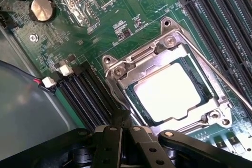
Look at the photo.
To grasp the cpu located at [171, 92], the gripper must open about 4.2 centimetres.
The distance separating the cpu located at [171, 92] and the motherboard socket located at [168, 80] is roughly 1.1 centimetres.
